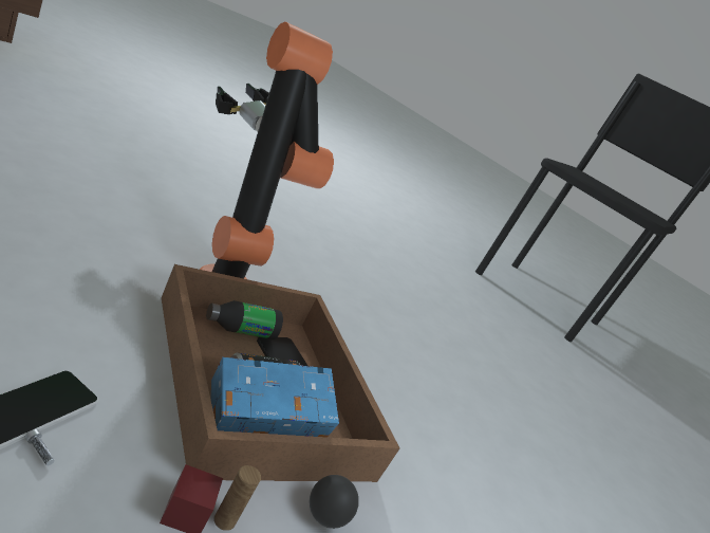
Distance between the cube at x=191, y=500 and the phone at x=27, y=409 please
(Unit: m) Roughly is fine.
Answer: 0.24
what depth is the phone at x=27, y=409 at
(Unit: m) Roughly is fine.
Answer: 0.70
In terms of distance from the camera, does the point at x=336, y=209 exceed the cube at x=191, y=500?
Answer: yes
